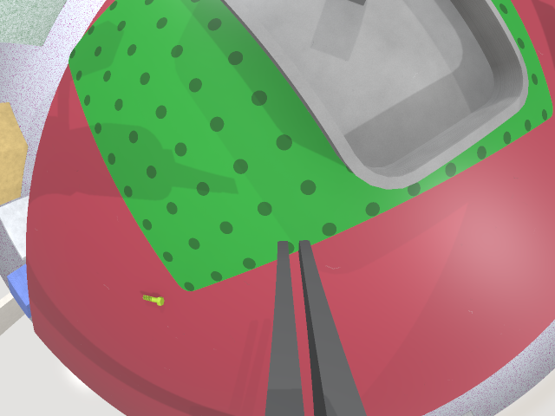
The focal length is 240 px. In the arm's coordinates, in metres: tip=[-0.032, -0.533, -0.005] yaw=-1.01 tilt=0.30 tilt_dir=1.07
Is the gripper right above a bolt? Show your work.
Bolt: pixel (154, 299)
Going straight down, the gripper lands at: (297, 215)
Offset right in the picture ≈ -0.156 m
Offset up in the picture ≈ -0.103 m
Picture right, in the arm's axes = (cos(yaw), sin(yaw)) = (cos(-1.01), sin(-1.01)) = (0.532, -0.847)
Picture up, in the arm's axes = (-sin(yaw), cos(yaw)) = (0.847, 0.532)
Move = offset right · picture right + offset up · picture up = -0.156 · (0.532, -0.847) + (-0.103) · (0.847, 0.532) = (-0.170, 0.077) m
New position = tip + move = (-0.032, -0.533) + (-0.170, 0.077) = (-0.202, -0.456) m
Distance to move = √((-0.170)² + 0.077²) = 0.187 m
Lined up (within 0.02 m)? 0.187 ≥ 0.02, so no
